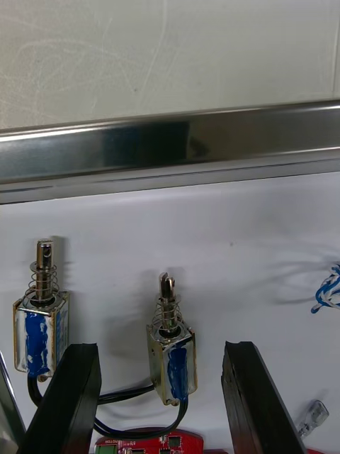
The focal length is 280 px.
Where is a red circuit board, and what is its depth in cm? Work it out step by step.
Position in the image: (176, 442)
Edges: (97, 442), (202, 442)
Size in the image = 202 − 97 = 105 px
True size ≈ 5.3 cm
Depth = focal length × true size / size in the image = 280 × 5.3 / 105 = 14.1 cm
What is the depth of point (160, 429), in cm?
13.6
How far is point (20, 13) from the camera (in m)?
0.082
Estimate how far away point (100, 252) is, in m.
0.105
